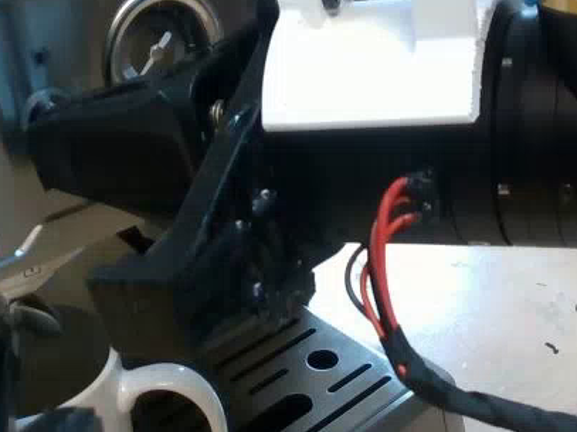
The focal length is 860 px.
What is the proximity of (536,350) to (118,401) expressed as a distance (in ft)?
1.083

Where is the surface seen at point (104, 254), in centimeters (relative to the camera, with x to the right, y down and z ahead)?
(-8.8, 1.9, 42.0)

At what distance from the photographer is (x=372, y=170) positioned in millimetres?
191

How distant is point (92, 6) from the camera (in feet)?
0.878

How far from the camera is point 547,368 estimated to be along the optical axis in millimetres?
569

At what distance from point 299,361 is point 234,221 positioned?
324mm

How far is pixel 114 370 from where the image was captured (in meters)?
0.361

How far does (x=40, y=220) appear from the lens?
0.281m

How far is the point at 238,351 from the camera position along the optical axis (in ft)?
1.660

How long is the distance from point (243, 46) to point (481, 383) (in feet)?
1.260

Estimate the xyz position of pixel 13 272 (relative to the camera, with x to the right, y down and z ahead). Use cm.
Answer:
(-8.7, 1.8, 28.1)

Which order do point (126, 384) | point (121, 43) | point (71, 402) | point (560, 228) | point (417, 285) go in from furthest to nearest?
1. point (417, 285)
2. point (126, 384)
3. point (71, 402)
4. point (121, 43)
5. point (560, 228)

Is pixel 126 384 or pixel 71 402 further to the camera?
pixel 126 384

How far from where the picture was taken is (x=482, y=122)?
180 millimetres

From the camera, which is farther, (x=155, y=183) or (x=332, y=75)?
(x=155, y=183)

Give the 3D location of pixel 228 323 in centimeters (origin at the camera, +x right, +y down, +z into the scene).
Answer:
(-1.3, 2.3, 18.3)

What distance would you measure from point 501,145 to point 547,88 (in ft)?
0.048

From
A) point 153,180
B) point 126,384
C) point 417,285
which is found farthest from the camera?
point 417,285

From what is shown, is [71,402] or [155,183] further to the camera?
[71,402]

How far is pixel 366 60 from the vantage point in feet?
0.618

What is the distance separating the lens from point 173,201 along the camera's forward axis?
22.7cm

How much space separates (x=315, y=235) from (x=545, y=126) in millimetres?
63
